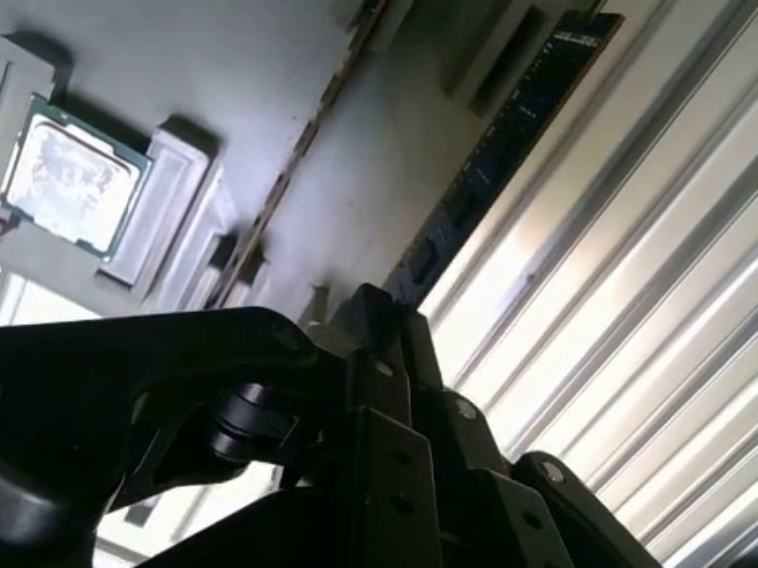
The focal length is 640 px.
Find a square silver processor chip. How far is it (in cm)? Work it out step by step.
Location: (72, 184)
Opposite edges: (13, 150), (132, 207)
Span in the image = √((132 − 13)² + (207 − 150)²) = 132 px
Real span ≈ 3.7 cm
Depth = focal length × real span ÷ span in the image = 640 × 3.7 ÷ 132 = 17.9 cm
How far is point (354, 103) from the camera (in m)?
0.189
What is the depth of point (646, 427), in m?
0.253
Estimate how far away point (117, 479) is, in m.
0.073
